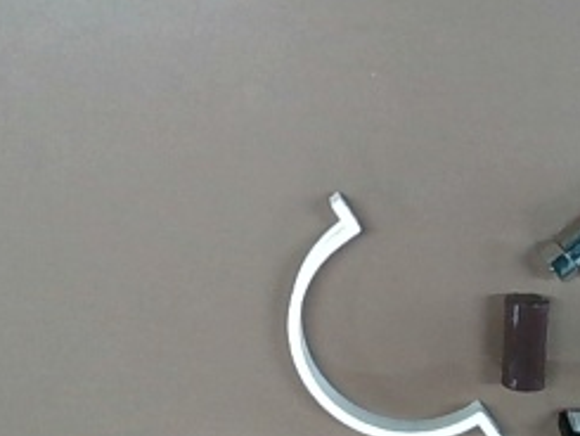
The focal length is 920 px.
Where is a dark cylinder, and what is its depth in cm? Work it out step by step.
Pixel: (524, 311)
Endpoints: (523, 390), (527, 295)
Size in the image = √((527 − 523)² + (390 − 295)²) = 95 px
Physical size ≈ 6.4 cm
Distance from the camera = focal length × physical size ÷ size in the image = 920 × 6.4 ÷ 95 = 62.0 cm
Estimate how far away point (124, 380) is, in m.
0.654
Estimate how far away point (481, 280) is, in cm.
62.4
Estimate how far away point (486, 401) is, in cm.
63.8
